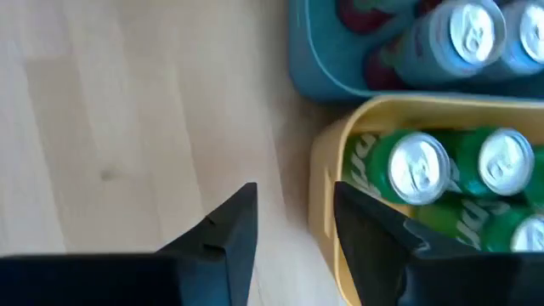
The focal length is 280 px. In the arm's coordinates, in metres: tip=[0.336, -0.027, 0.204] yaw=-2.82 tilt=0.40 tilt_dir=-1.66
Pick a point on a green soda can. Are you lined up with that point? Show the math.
Green soda can: at (490, 151)
Where the gripper would land: (249, 170)
Error right in the image ≈ 0.194 m
Error up in the image ≈ 0.021 m
Image right, in the arm's axes = (cos(yaw), sin(yaw)) = (cos(-2.82), sin(-2.82)) = (-0.949, -0.316)
Image up, in the arm's axes = (-sin(yaw), cos(yaw)) = (0.316, -0.949)
Move = error right × image right + error up × image up = 0.194 × (-0.949, -0.316) + 0.021 × (0.316, -0.949) = (-0.177, -0.081) m
Goal = tip + move = (0.336, -0.027) + (-0.177, -0.081) = (0.159, -0.108) m
Length of the move = √((-0.177)² + (-0.081)²) = 0.195 m
Lined up (within 0.02 m)? 0.195 ≥ 0.02, so no
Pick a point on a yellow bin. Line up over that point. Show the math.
Yellow bin: at (388, 113)
Where the gripper would land: (249, 170)
Error right in the image ≈ 0.111 m
Error up in the image ≈ 0.054 m
Image right, in the arm's axes = (cos(yaw), sin(yaw)) = (cos(-2.82), sin(-2.82)) = (-0.949, -0.316)
Image up, in the arm's axes = (-sin(yaw), cos(yaw)) = (0.316, -0.949)
Move = error right × image right + error up × image up = 0.111 × (-0.949, -0.316) + 0.054 × (0.316, -0.949) = (-0.088, -0.086) m
Goal = tip + move = (0.336, -0.027) + (-0.088, -0.086) = (0.248, -0.113) m
Length of the move = √((-0.088)² + (-0.086)²) = 0.123 m
Lined up already (within 0.02 m)? 0.123 ≥ 0.02, so no
